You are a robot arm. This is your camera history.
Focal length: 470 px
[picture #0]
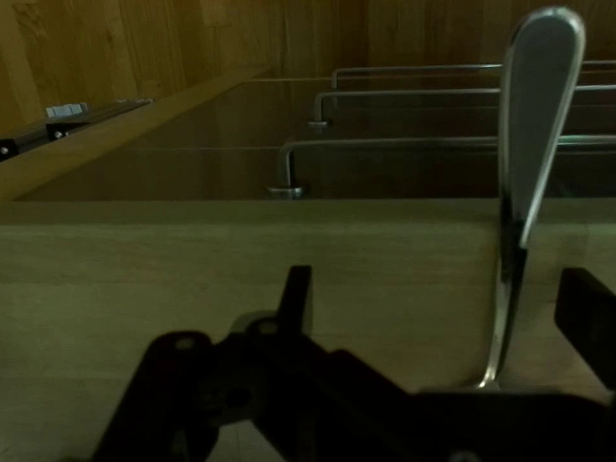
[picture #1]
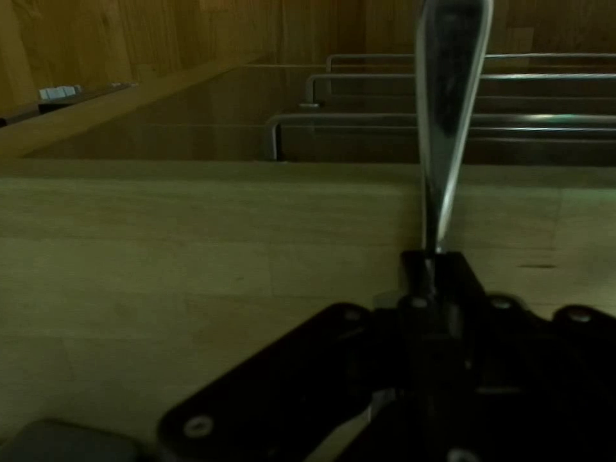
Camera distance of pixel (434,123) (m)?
0.14 metres
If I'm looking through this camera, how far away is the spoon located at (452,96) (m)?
0.14 metres
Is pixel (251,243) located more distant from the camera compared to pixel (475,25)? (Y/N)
Y
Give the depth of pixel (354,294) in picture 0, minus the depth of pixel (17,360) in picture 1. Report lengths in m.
-0.04 metres
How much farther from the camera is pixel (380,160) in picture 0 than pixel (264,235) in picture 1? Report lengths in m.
0.11 metres
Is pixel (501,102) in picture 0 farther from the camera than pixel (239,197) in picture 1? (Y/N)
N
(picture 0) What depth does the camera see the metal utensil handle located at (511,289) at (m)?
0.15 metres
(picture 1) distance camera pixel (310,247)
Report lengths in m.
0.16 metres
